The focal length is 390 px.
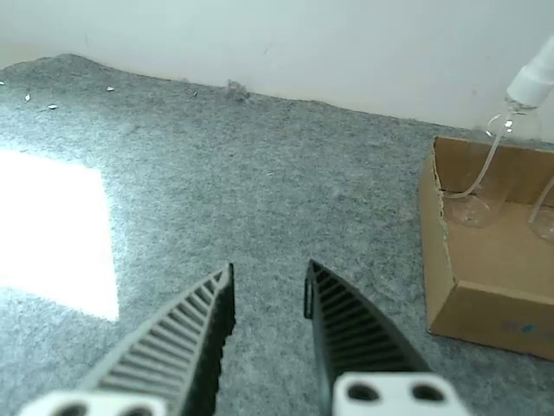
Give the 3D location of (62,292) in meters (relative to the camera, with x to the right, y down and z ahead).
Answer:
(-0.159, 0.060, 0.292)

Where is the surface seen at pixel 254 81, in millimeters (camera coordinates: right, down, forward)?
(-30, -181, 546)

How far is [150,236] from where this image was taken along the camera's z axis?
33.3 cm

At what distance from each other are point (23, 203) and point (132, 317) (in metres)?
0.17

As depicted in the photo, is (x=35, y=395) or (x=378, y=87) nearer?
(x=35, y=395)

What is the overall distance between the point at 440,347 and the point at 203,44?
459 millimetres

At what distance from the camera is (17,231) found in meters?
0.33

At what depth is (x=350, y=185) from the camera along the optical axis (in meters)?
0.39

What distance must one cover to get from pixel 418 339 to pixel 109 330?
21.4 cm

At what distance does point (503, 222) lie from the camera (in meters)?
0.36

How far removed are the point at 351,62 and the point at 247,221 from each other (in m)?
0.27

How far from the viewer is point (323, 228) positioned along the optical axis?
1.140 feet

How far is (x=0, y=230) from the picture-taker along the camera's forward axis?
1.070 ft

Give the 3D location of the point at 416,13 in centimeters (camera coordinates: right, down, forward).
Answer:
(15.4, -21.8, 43.2)

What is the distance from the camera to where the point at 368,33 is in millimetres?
461

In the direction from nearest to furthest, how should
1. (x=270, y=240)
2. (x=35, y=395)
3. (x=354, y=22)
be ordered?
(x=35, y=395) → (x=270, y=240) → (x=354, y=22)

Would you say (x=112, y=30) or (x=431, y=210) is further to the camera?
(x=112, y=30)

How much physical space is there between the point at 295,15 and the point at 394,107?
0.563 feet

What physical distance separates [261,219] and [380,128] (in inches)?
8.05

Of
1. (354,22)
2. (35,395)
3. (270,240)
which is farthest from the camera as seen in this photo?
(354,22)

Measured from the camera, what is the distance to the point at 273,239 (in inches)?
13.07

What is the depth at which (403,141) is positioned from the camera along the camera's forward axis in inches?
17.46

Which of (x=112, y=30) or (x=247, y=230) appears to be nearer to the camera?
(x=247, y=230)
